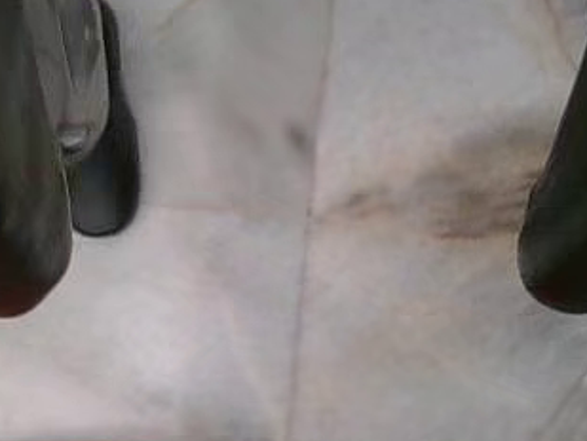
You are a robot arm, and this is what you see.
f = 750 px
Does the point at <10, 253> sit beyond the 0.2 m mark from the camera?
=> nope
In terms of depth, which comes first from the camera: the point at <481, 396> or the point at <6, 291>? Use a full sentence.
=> Of the two, the point at <481, 396> and the point at <6, 291>, the one nearest the camera is the point at <6, 291>.
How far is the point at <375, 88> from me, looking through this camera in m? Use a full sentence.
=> The point at <375, 88> sits 0.650 m from the camera.
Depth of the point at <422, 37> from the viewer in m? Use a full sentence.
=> Measured from the camera, the point at <422, 37> is 0.658 m away.
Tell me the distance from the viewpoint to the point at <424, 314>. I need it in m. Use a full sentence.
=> Measured from the camera, the point at <424, 314> is 0.650 m away.
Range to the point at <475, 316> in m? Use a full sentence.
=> The camera sees the point at <475, 316> at a depth of 0.657 m.
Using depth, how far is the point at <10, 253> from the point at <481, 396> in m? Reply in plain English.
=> Straight-line distance, the point at <10, 253> to the point at <481, 396>: 0.624 m.
